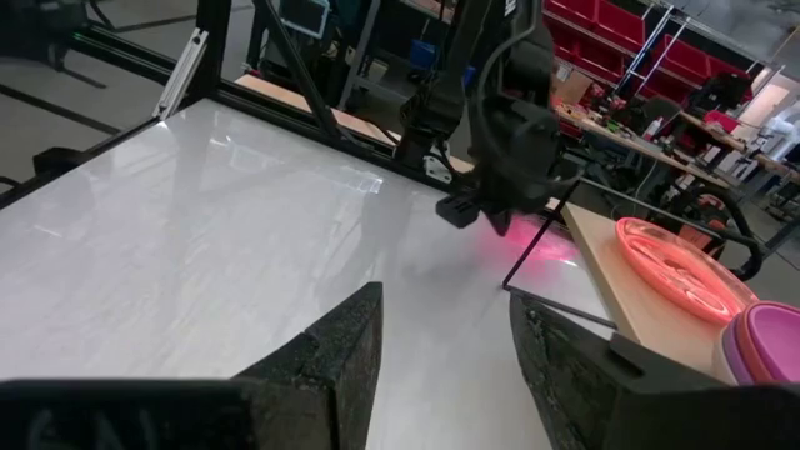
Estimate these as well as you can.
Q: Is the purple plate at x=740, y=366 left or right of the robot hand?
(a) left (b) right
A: b
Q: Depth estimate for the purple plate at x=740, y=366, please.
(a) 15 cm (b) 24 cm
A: b
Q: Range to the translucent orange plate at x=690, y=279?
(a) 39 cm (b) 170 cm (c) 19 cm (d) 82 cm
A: a
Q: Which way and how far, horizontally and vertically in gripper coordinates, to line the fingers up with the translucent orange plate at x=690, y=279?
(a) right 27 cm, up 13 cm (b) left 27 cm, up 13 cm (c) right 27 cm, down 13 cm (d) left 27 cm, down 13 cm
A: c
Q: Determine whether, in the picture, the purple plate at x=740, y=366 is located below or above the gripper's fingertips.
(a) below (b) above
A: a
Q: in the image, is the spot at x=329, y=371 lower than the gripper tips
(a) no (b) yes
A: b
